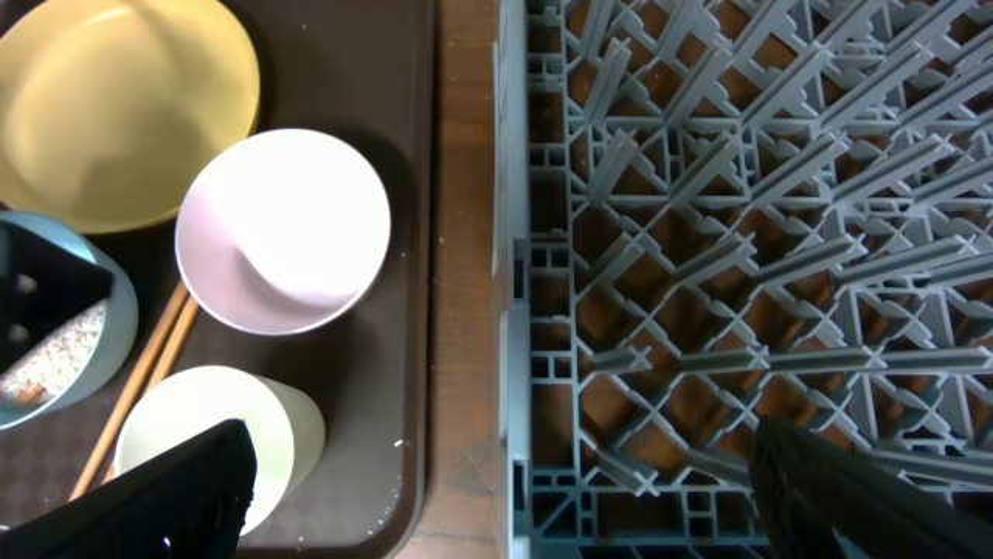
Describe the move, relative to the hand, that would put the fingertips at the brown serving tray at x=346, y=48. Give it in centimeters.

10.4 to the left, then 7.1 up, then 31.5 forward

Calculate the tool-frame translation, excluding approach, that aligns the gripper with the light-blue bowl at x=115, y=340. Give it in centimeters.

21.6 to the left, then 8.0 down

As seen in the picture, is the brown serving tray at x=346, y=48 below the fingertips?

no

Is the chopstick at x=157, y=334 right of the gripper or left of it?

left

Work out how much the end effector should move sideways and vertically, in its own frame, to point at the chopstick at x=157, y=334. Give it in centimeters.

20.6 to the left, then 8.8 down

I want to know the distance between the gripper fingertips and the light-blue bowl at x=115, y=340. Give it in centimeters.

28.6

